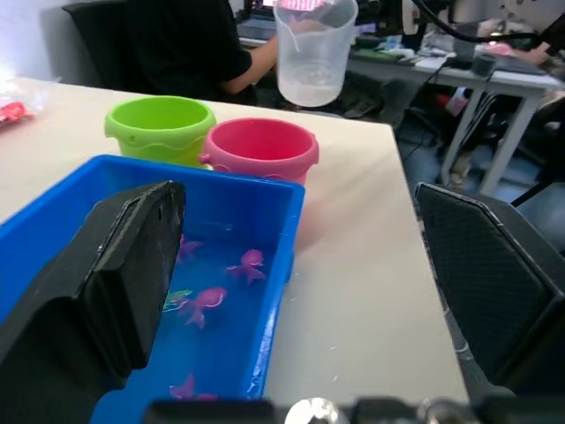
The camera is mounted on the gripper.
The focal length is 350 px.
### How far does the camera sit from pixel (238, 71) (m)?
0.949 m

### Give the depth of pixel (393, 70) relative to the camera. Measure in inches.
42.8 in

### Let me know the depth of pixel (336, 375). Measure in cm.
24.2 cm

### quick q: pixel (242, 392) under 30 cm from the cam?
Yes

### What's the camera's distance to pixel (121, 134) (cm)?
34.5 cm

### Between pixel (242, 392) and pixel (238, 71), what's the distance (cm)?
92.7 cm

